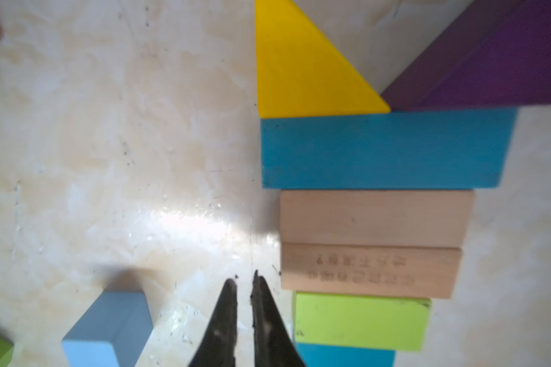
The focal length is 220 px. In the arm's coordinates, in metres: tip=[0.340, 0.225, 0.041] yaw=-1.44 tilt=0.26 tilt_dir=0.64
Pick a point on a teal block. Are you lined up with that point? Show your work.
Teal block: at (344, 355)
Spot straight below the gripper: (252, 254)
Offset right in the image ≈ 0.051 m
Offset up in the image ≈ -0.044 m
Image right, in the arm's axes = (cos(yaw), sin(yaw)) = (cos(-1.44), sin(-1.44)) = (0.130, -0.991)
Image up, in the arm's axes = (-sin(yaw), cos(yaw)) = (0.991, 0.130)
Move = offset right × image right + offset up × image up = 0.051 × (0.130, -0.991) + (-0.044) × (0.991, 0.130) = (-0.037, -0.056) m
Target = tip + move = (0.340, 0.225) + (-0.037, -0.056) = (0.303, 0.169) m
Distance to move = √((-0.037)² + (-0.056)²) = 0.067 m
Lined up (within 0.02 m)? 0.067 ≥ 0.02, so no
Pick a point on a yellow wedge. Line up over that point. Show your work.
Yellow wedge: at (303, 70)
Spot straight below the gripper: (252, 254)
Offset right in the image ≈ 0.018 m
Offset up in the image ≈ 0.083 m
Image right, in the arm's axes = (cos(yaw), sin(yaw)) = (cos(-1.44), sin(-1.44)) = (0.130, -0.991)
Image up, in the arm's axes = (-sin(yaw), cos(yaw)) = (0.991, 0.130)
Move = offset right × image right + offset up × image up = 0.018 × (0.130, -0.991) + 0.083 × (0.991, 0.130) = (0.085, -0.007) m
Target = tip + move = (0.340, 0.225) + (0.085, -0.007) = (0.425, 0.218) m
Distance to move = √(0.085² + (-0.007)²) = 0.085 m
Lined up before moving (within 0.02 m)? 0.085 ≥ 0.02, so no
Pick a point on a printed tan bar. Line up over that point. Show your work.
Printed tan bar: at (367, 270)
Spot straight below the gripper: (252, 254)
Offset right in the image ≈ 0.054 m
Offset up in the image ≈ 0.006 m, after correcting for the viewing angle (in raw pixels, the point is below the landing spot)
Image right, in the arm's axes = (cos(yaw), sin(yaw)) = (cos(-1.44), sin(-1.44)) = (0.130, -0.991)
Image up, in the arm's axes = (-sin(yaw), cos(yaw)) = (0.991, 0.130)
Move = offset right × image right + offset up × image up = 0.054 × (0.130, -0.991) + 0.006 × (0.991, 0.130) = (0.013, -0.053) m
Target = tip + move = (0.340, 0.225) + (0.013, -0.053) = (0.353, 0.172) m
Distance to move = √(0.013² + (-0.053)²) = 0.055 m
Lined up before moving (within 0.02 m)? 0.055 ≥ 0.02, so no
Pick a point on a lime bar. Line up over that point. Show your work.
Lime bar: at (361, 320)
Spot straight below the gripper: (252, 254)
Offset right in the image ≈ 0.056 m
Offset up in the image ≈ -0.020 m
Image right, in the arm's axes = (cos(yaw), sin(yaw)) = (cos(-1.44), sin(-1.44)) = (0.130, -0.991)
Image up, in the arm's axes = (-sin(yaw), cos(yaw)) = (0.991, 0.130)
Move = offset right × image right + offset up × image up = 0.056 × (0.130, -0.991) + (-0.020) × (0.991, 0.130) = (-0.013, -0.058) m
Target = tip + move = (0.340, 0.225) + (-0.013, -0.058) = (0.327, 0.167) m
Distance to move = √((-0.013)² + (-0.058)²) = 0.059 m
Lined up before moving (within 0.02 m)? 0.059 ≥ 0.02, so no
